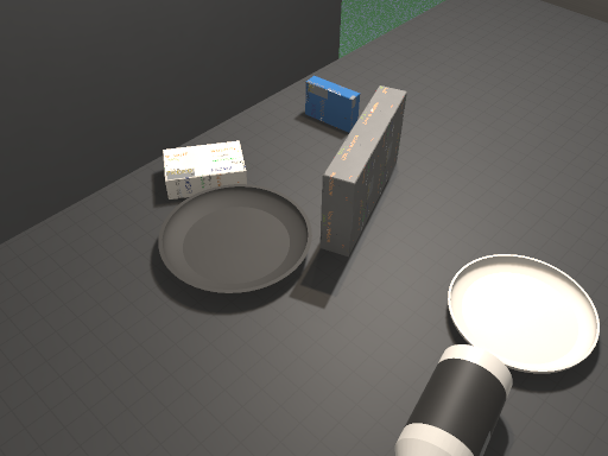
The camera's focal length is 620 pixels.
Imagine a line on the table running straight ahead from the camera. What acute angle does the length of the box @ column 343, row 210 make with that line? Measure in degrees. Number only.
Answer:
23
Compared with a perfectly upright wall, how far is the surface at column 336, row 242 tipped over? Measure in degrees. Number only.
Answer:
0
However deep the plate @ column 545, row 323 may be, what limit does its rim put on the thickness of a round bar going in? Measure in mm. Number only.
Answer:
128
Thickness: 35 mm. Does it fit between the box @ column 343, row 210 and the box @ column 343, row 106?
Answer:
Yes.
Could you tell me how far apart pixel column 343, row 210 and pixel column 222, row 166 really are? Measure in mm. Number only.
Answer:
166
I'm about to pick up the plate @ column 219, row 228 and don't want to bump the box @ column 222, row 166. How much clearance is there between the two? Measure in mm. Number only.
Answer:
7
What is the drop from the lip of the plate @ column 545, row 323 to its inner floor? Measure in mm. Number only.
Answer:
11
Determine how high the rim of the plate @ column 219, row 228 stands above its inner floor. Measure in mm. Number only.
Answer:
13
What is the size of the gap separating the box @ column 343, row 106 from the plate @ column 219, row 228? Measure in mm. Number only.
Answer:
154
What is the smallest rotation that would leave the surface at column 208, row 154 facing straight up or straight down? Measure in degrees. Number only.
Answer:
0
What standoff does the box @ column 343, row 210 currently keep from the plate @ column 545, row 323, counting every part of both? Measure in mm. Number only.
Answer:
102
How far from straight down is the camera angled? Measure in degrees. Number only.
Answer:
45
